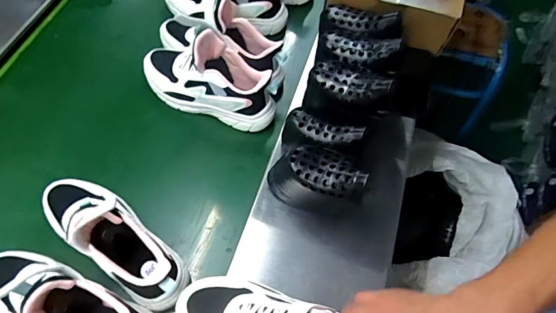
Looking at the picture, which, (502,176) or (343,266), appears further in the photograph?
(502,176)

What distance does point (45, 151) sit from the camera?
2.285 feet

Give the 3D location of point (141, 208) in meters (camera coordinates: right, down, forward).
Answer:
(-0.236, 0.091, 0.659)

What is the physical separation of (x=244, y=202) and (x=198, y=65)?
0.247 m

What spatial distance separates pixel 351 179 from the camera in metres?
0.520

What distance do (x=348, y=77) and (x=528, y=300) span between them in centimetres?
38.7

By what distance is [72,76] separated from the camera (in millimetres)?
806

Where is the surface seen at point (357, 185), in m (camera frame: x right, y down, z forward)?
(0.106, 0.040, 0.518)

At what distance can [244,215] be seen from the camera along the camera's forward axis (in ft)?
2.130

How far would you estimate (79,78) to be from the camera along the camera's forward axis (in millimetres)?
809

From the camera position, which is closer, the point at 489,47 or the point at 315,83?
the point at 315,83

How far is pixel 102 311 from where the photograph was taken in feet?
1.669

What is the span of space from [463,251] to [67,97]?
1018 millimetres

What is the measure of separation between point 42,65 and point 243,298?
2.156 ft

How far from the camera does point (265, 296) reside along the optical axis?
499mm

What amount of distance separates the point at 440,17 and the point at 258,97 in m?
0.384

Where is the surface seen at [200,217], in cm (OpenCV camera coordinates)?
(-13.2, 10.3, 64.6)

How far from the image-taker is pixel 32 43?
0.799m

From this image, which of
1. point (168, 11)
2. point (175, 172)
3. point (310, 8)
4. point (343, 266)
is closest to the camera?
point (343, 266)

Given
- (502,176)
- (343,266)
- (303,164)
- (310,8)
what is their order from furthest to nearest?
(502,176), (310,8), (343,266), (303,164)

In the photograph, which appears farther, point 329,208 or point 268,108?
point 268,108

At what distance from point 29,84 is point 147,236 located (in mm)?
483

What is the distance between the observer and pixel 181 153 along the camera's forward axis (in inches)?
27.84
